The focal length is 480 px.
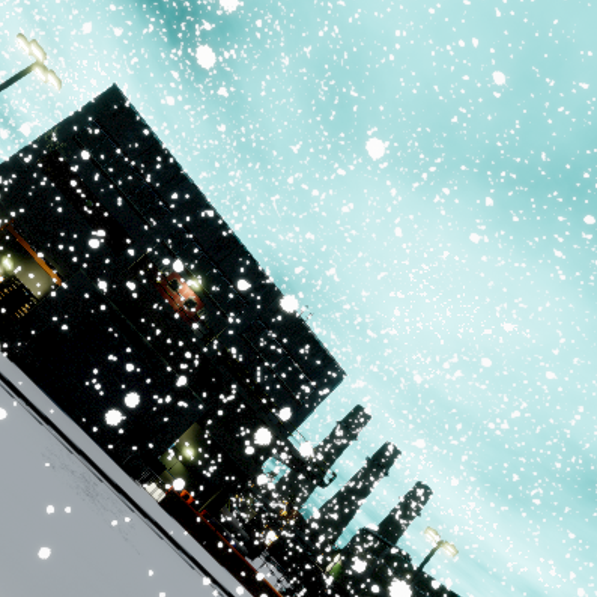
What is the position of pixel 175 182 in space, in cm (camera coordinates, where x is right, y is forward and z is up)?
(-826, 3190, 748)

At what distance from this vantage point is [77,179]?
96.1 ft

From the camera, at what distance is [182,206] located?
31761 mm

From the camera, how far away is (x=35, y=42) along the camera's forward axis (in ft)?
67.4

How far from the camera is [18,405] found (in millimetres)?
15522

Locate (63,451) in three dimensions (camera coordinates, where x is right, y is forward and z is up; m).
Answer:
(-8.14, 15.51, -5.29)

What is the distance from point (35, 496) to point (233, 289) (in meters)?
23.9

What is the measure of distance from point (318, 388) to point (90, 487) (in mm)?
22053

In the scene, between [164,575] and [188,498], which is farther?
[188,498]

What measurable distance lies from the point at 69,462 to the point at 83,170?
20.4 metres

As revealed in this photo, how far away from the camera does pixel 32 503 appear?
9.22 m

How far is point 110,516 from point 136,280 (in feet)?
61.3

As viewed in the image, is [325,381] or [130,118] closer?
[130,118]

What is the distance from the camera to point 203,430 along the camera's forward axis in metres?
31.3

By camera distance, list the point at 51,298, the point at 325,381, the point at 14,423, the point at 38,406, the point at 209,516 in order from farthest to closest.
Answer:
the point at 325,381, the point at 209,516, the point at 51,298, the point at 38,406, the point at 14,423

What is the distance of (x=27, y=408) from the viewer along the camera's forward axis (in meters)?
15.9

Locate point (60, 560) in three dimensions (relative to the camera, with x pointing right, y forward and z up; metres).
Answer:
(-4.41, 8.09, -4.83)

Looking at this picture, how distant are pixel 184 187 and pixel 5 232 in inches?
442

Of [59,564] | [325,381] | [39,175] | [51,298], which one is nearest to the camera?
[59,564]

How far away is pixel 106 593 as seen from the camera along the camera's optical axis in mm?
8593

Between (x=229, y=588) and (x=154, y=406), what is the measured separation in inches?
348

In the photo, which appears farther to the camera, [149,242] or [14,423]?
[149,242]

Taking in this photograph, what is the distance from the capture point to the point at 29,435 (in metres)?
13.4
